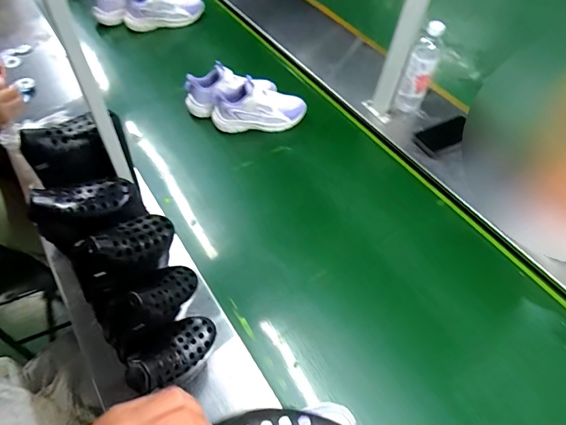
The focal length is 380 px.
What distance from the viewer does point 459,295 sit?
2.537 ft

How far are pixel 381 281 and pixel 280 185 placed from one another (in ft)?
1.000

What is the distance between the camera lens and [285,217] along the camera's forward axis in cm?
83.7

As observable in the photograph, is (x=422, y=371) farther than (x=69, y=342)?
No

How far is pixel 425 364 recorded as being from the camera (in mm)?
714

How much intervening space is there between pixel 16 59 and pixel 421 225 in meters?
1.204

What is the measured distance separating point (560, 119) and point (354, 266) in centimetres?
59.9

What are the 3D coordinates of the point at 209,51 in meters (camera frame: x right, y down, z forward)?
(-0.257, -0.557, 1.311)

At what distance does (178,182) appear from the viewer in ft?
2.887

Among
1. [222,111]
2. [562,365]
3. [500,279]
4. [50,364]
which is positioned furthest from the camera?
[50,364]

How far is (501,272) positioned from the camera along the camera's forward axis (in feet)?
2.650

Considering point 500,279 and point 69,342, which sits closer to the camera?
point 500,279

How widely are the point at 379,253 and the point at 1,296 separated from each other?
4.777 feet

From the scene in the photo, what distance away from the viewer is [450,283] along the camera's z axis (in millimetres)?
785

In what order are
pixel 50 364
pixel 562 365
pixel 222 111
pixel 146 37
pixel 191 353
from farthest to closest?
1. pixel 146 37
2. pixel 50 364
3. pixel 222 111
4. pixel 562 365
5. pixel 191 353

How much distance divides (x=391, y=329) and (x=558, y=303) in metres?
0.330

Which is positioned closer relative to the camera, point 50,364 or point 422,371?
point 422,371

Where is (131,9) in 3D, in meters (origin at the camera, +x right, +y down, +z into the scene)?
(-0.472, -0.630, 1.157)

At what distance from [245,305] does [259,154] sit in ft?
1.282

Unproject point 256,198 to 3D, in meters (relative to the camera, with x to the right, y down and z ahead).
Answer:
(-0.062, -0.032, 0.873)

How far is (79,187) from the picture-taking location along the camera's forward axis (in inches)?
22.09

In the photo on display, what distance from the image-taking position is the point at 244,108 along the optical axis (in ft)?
3.070

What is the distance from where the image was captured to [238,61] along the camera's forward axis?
131.8 cm
